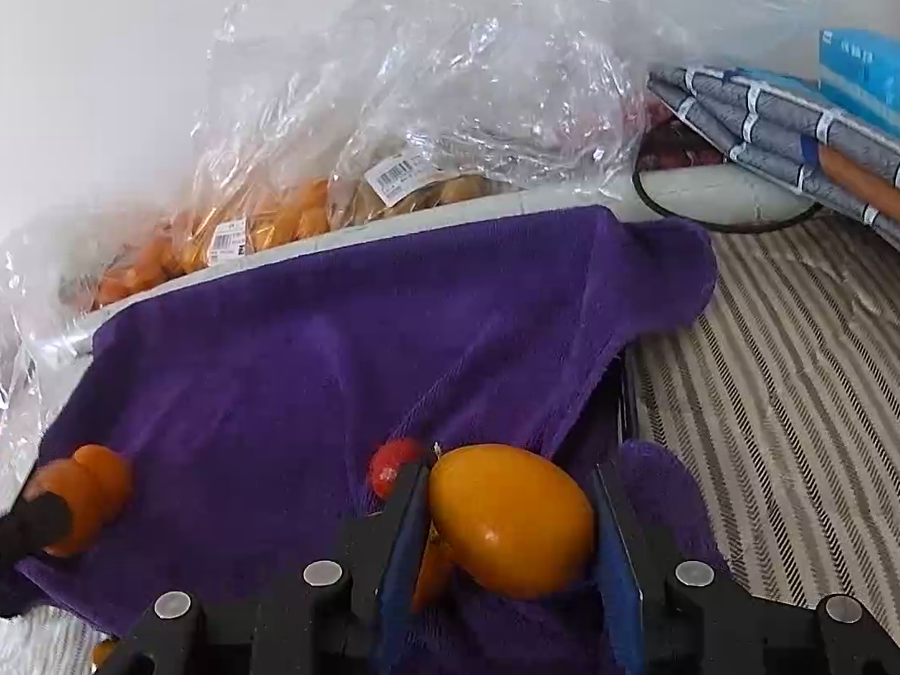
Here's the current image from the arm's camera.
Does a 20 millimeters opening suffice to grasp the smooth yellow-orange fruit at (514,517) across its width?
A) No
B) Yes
A) No
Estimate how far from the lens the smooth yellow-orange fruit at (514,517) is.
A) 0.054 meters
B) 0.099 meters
B) 0.099 meters
